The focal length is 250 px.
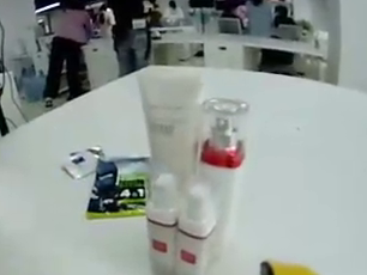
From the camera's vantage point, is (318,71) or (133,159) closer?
(133,159)

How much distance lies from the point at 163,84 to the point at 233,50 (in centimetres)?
227.8

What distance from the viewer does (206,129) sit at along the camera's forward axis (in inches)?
8.56

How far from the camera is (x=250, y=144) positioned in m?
0.492

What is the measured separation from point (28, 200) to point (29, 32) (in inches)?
172.54

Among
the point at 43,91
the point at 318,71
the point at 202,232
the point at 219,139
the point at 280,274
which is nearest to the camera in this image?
the point at 280,274

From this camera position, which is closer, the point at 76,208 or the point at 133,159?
the point at 76,208

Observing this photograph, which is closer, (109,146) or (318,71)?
(109,146)

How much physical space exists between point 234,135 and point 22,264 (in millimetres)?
276

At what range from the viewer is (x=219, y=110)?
0.207m

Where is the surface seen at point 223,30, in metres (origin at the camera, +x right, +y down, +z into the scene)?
(0.733, -1.736, 3.841)

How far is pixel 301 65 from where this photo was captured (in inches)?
116.11

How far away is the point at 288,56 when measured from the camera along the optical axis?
2.965 metres

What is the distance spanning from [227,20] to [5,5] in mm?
3909

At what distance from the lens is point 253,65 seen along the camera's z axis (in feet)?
8.865

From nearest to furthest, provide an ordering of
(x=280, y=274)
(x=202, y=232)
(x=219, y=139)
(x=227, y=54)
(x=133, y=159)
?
(x=280, y=274) < (x=202, y=232) < (x=219, y=139) < (x=133, y=159) < (x=227, y=54)

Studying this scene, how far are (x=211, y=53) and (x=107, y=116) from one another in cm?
195.2

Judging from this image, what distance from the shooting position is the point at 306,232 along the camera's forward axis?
28.3 centimetres

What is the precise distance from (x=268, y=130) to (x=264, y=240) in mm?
312

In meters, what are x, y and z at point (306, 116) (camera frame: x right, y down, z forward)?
(0.338, -0.060, 0.624)

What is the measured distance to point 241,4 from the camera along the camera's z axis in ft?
13.982

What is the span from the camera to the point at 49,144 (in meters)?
0.511

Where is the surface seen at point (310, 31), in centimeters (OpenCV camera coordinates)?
(249.3, -196.7, 401.4)
